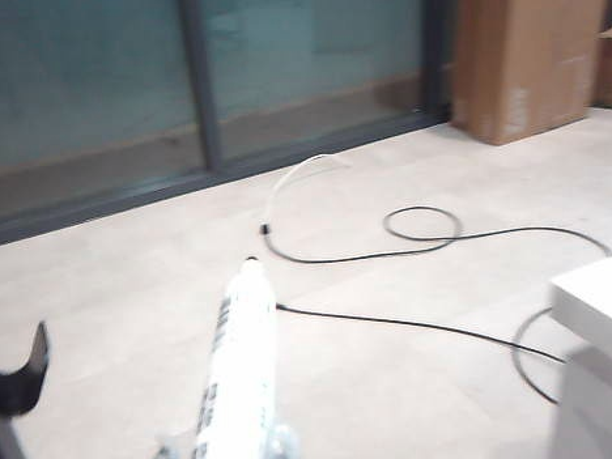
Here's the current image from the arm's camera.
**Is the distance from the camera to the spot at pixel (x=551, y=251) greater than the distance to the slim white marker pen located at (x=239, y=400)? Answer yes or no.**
yes

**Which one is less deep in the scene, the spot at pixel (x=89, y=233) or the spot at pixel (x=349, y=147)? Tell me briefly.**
Should be the spot at pixel (x=89, y=233).

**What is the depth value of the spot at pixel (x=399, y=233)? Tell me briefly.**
Somewhere near 1.9 meters.

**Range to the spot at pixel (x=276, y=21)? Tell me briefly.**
2.2 meters.

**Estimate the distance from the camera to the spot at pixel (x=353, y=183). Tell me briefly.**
Estimated at 2.3 meters.

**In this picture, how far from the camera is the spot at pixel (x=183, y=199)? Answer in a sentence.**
It's 2.3 meters away.

